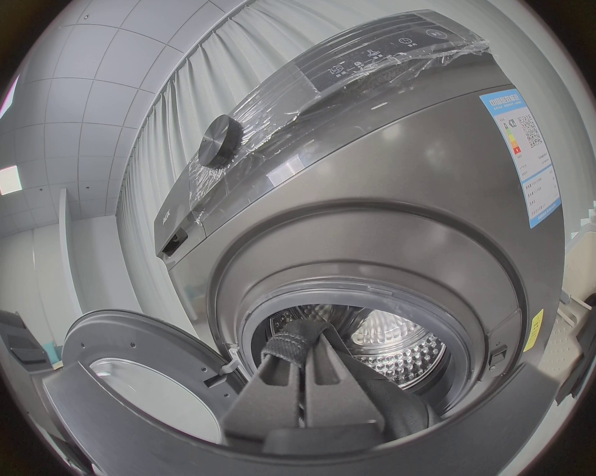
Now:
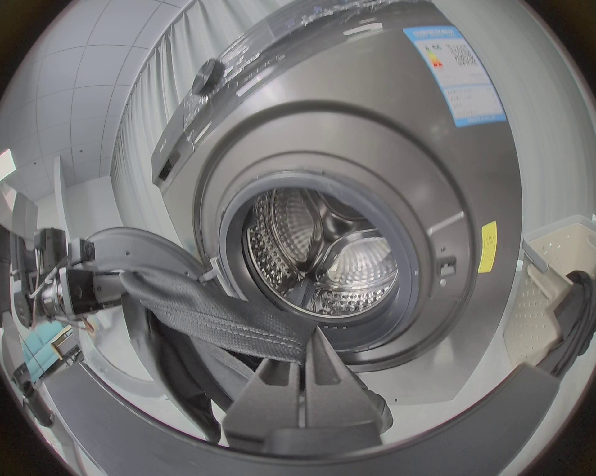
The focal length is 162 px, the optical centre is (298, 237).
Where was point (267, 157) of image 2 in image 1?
[307, 263]
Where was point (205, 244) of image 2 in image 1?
[222, 334]
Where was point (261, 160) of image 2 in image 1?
[298, 265]
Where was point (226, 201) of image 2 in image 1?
[251, 302]
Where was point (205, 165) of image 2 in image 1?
[220, 258]
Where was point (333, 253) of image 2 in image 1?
[358, 318]
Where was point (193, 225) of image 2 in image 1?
[207, 314]
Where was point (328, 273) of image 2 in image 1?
[352, 337]
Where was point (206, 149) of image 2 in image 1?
[221, 240]
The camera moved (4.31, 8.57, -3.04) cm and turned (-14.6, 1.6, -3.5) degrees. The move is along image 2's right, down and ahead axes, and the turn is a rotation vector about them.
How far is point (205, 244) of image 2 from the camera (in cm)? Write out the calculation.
In image 1: (222, 334)
Lens distortion: too large to triangulate
Estimated depth: about 31.8 cm
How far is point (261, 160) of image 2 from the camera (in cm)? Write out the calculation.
In image 1: (298, 265)
Lens distortion: too large to triangulate
Estimated depth: about 19.2 cm
